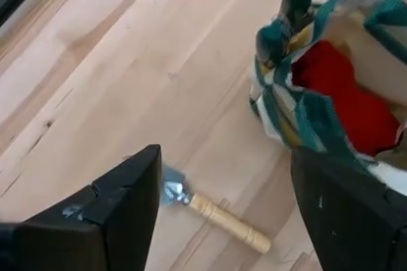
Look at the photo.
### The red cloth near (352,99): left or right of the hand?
Right

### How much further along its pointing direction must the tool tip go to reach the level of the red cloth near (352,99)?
194 mm

